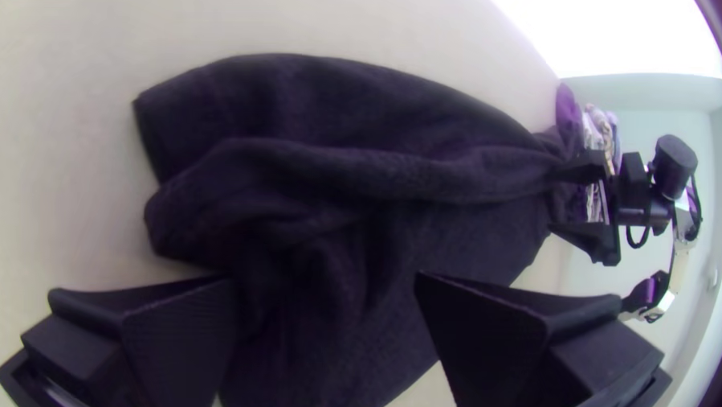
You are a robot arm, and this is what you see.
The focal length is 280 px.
Query: how much further back is pixel (x=394, y=102) compared to pixel (x=315, y=203)
In millimeters, please. Reply in plain English.
Result: The gap is 26mm.
Query: What's the camera's distance to pixel (x=276, y=199)? In millimeters, please. Reply in plain English.
Result: Depth: 97mm.
Query: Is pixel (x=442, y=6) more than 90mm from where the picture was taken? Reply YES or NO.
Result: YES
Query: Depth reading at pixel (x=414, y=98)? In millimeters, please. Reply in plain English.
Result: Roughly 141mm from the viewpoint.
